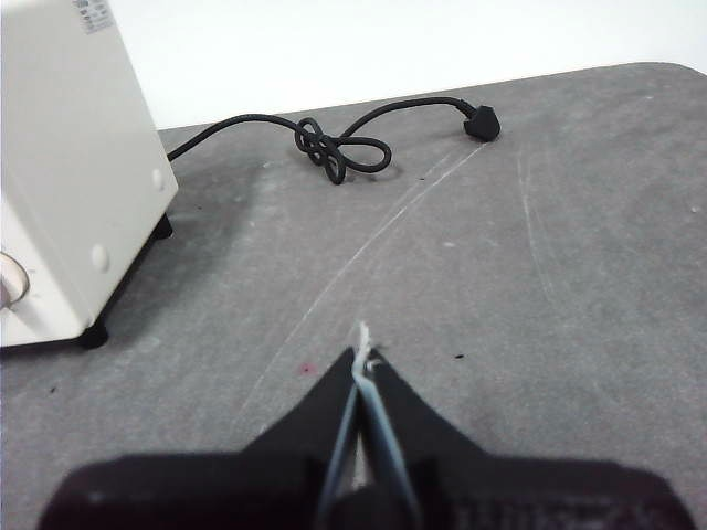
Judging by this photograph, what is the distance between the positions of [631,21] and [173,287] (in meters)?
0.675

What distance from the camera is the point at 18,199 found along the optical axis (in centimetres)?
25.5

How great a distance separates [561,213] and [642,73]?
0.400 meters

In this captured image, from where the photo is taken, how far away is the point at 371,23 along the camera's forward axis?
674 mm

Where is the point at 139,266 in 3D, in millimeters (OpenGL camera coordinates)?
(-185, -3, -417)

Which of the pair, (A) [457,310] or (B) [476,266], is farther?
(B) [476,266]

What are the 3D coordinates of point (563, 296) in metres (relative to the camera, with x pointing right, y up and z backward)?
(0.127, -0.021, -0.316)

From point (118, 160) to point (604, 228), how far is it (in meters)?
0.360

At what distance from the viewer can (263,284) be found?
0.371 m

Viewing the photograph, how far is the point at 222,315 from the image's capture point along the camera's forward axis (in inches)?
13.62

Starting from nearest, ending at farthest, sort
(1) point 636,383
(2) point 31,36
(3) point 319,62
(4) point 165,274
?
(1) point 636,383, (2) point 31,36, (4) point 165,274, (3) point 319,62

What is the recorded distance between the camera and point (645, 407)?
24.2 centimetres

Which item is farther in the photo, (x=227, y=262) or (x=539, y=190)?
(x=539, y=190)

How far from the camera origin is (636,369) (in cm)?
26.1

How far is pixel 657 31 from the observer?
0.677 m

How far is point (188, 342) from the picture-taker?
1.071 feet

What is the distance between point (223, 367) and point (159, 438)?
54 millimetres
